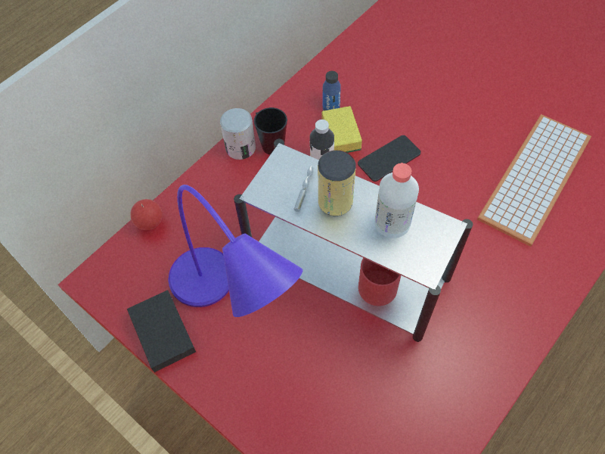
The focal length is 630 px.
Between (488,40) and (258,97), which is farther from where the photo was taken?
(258,97)

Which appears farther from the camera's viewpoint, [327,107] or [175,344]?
[327,107]

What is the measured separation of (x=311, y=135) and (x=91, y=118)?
0.541 m

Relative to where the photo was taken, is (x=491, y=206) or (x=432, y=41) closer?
(x=491, y=206)

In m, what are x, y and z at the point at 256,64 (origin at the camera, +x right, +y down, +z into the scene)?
(-0.143, -0.506, 1.964)

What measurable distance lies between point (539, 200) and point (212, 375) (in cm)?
82.1

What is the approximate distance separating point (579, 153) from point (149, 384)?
1513 millimetres

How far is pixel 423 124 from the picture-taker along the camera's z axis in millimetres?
1577

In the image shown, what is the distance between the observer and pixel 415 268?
1118mm

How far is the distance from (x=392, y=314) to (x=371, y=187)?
28.4 cm

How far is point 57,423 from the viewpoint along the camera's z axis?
6.804ft

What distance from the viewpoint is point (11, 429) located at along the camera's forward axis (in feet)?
6.783

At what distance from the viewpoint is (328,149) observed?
1.446 metres

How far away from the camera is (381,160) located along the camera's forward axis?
1514mm

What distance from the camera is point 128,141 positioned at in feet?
5.532

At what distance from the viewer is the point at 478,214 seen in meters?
1.439

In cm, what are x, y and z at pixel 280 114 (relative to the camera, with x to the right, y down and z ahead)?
(-5.3, -26.6, 149.4)
